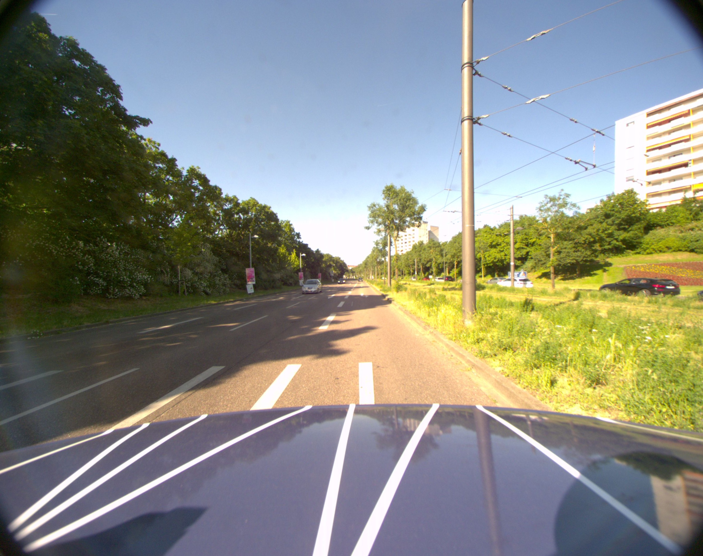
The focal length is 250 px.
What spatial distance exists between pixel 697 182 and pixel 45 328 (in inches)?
3881

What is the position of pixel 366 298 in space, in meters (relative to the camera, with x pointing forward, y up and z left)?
(19.50, -1.39, -1.07)

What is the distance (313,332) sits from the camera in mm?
7924

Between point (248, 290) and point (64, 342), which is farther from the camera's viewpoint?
point (248, 290)

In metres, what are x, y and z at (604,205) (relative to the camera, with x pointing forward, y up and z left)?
(36.52, 11.11, -37.24)

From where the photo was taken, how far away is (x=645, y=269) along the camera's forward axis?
31.0 metres

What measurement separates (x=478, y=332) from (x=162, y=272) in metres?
22.9

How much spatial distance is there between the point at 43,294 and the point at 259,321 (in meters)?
11.2

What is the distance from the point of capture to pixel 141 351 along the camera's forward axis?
20.8 feet

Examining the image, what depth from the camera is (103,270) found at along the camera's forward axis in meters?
14.0

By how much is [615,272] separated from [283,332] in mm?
44898

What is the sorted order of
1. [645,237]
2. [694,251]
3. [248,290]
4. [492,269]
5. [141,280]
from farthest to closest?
1. [492,269]
2. [645,237]
3. [694,251]
4. [248,290]
5. [141,280]

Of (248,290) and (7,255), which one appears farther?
(248,290)

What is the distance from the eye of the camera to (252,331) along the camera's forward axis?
826cm

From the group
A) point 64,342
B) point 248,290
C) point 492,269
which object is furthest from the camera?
point 492,269

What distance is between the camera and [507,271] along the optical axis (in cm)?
4959

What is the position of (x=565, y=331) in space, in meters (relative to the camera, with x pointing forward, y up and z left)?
(5.68, -1.16, -4.88)

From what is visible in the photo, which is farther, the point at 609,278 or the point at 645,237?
the point at 645,237

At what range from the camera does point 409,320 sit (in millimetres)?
9056

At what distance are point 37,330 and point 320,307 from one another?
1091cm

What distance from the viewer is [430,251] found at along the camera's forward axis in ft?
161

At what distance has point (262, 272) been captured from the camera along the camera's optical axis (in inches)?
1398

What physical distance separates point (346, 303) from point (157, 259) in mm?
15835
